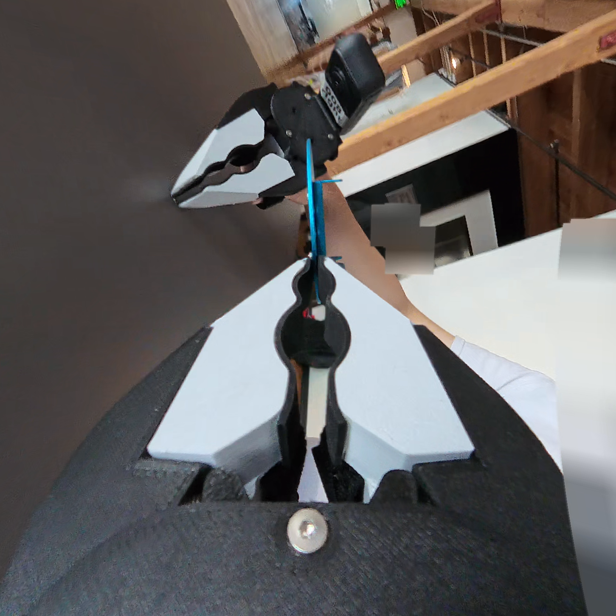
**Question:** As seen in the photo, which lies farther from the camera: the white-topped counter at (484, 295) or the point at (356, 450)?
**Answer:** The white-topped counter at (484, 295).

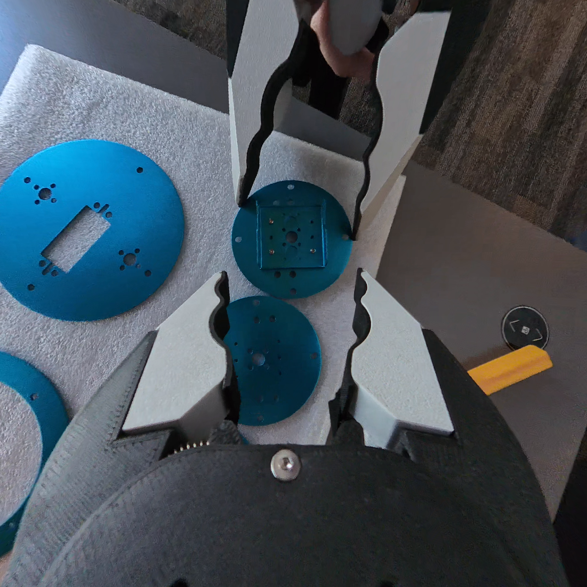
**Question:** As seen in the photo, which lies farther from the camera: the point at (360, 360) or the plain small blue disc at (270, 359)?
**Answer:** The plain small blue disc at (270, 359).

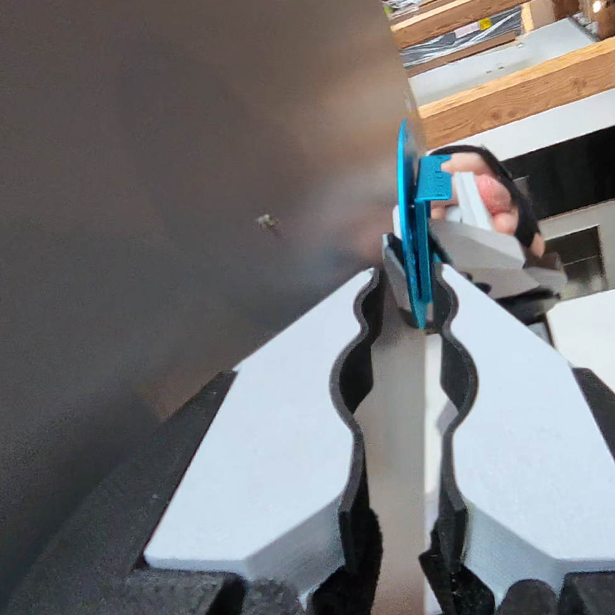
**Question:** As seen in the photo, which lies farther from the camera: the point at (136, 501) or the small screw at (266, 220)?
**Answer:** The small screw at (266, 220).

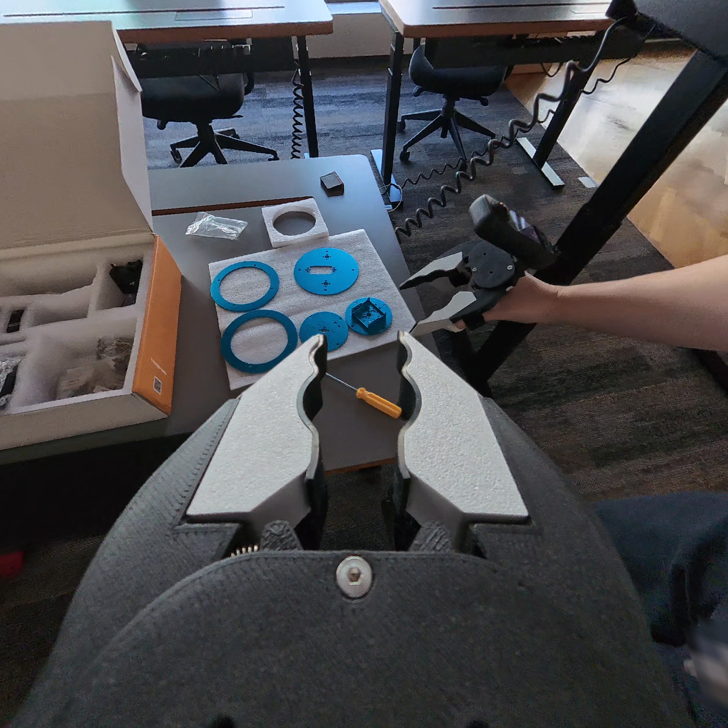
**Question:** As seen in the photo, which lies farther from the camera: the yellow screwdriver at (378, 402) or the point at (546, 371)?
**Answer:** The point at (546, 371).

